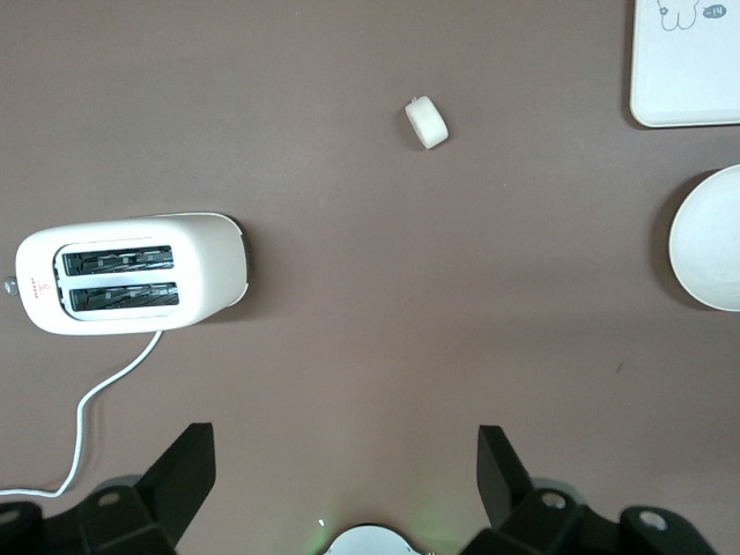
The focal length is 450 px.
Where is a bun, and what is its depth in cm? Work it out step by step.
Location: (427, 121)
Edges: (414, 99), (439, 144)
Size in the image = √((439 − 414)² + (144 − 99)²) = 51 px
True size ≈ 6.7 cm
Depth = focal length × true size / size in the image = 450 × 6.7 / 51 = 59.1 cm
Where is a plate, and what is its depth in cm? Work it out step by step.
Location: (711, 237)
Edges: (704, 180), (704, 303)
Size in the image = 303 − 180 = 123 px
True size ≈ 16.6 cm
Depth = focal length × true size / size in the image = 450 × 16.6 / 123 = 60.7 cm
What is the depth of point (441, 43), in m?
0.590
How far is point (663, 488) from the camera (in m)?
0.677
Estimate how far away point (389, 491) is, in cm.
69.8
